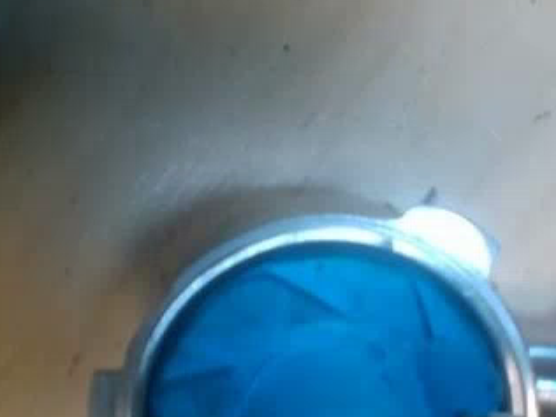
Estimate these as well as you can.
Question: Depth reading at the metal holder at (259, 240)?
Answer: about 15.2 centimeters

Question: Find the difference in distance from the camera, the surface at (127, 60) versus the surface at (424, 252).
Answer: about 2.9 centimeters

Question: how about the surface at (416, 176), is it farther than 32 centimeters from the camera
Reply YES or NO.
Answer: NO

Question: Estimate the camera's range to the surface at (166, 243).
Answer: about 18.3 centimeters

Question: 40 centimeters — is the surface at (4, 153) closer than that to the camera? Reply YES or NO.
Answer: YES

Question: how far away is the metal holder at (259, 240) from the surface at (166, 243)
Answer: about 3.5 centimeters

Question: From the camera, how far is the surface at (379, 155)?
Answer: about 18.7 centimeters

